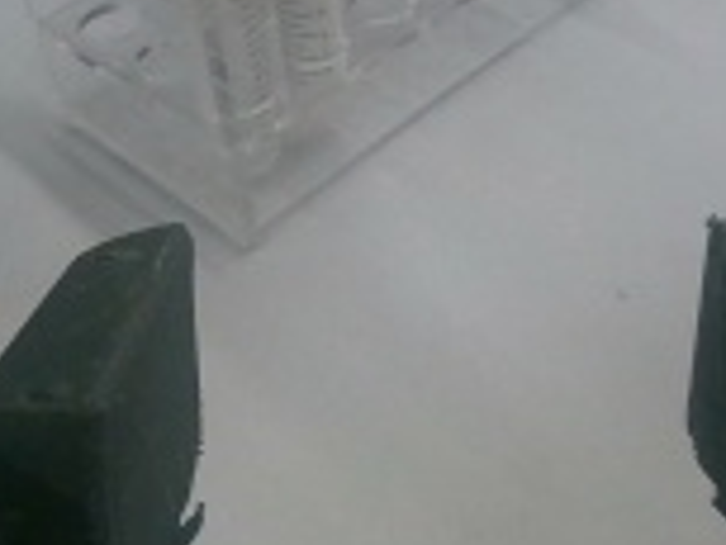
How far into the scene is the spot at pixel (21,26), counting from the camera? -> ~328 millimeters
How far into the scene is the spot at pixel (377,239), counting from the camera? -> ~256 millimeters
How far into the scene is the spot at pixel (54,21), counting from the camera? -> ~261 millimeters
